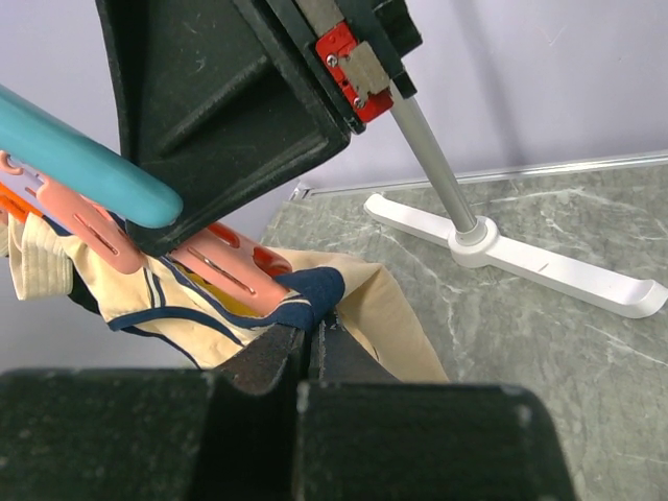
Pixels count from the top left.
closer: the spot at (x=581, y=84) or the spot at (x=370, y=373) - The spot at (x=370, y=373).
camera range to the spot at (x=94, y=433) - 31 mm.
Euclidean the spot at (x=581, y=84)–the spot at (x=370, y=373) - 529 mm.
